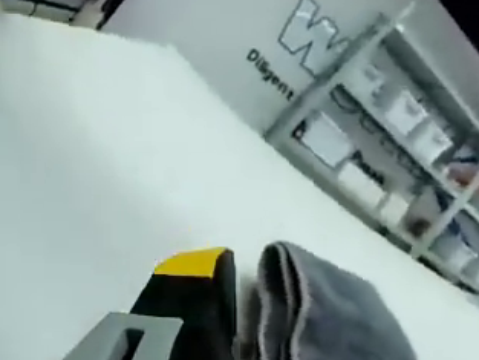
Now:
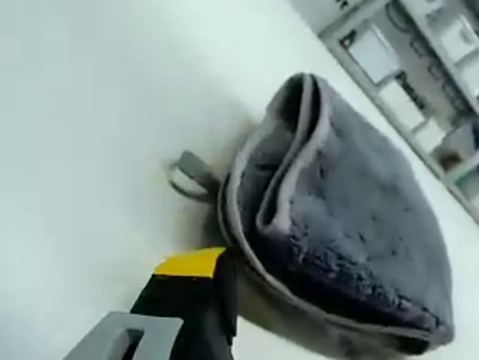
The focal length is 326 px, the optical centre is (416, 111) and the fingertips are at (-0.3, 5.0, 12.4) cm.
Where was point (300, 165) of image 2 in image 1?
[297, 333]
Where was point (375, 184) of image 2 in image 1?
[350, 326]
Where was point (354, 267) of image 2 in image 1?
out of view
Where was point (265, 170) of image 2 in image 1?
[274, 337]
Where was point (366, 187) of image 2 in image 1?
[344, 330]
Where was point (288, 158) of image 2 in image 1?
[288, 330]
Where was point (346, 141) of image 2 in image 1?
[323, 304]
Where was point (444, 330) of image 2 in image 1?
out of view
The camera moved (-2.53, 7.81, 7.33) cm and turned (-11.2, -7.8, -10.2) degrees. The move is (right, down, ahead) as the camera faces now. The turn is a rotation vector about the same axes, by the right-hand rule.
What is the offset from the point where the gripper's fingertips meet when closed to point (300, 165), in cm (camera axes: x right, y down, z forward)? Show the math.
In image 1: (297, 333)
Lens distortion: too large to triangulate
Depth by eye: about 14.9 cm
Right of the camera: about -5.6 cm
Down from the camera: about 2.6 cm
From the fingertips = (right, down, depth) - fingertips = (-5.6, 2.6, 14.9) - (-0.3, 5.0, 12.4) = (-5.3, -2.4, 2.5) cm
Would closing now pinch that exact spot? no
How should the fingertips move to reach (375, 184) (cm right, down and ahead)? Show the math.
In image 1: (350, 326)
Lens distortion: too large to triangulate
Depth by eye: about 19.1 cm
Right of the camera: about -2.5 cm
Down from the camera: about 4.4 cm
From the fingertips = (right, down, depth) - fingertips = (-2.5, 4.4, 19.1) - (-0.3, 5.0, 12.4) = (-2.2, -0.6, 6.7) cm
Would closing now pinch that exact spot? no
